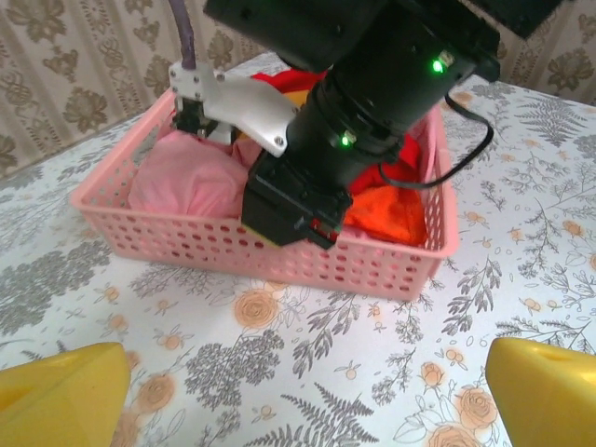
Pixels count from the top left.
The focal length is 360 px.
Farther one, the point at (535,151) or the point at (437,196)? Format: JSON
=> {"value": "point at (535,151)"}
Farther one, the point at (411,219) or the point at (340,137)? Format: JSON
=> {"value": "point at (411,219)"}
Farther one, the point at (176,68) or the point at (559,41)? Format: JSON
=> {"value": "point at (559,41)"}
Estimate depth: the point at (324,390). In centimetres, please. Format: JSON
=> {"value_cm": 28.7}
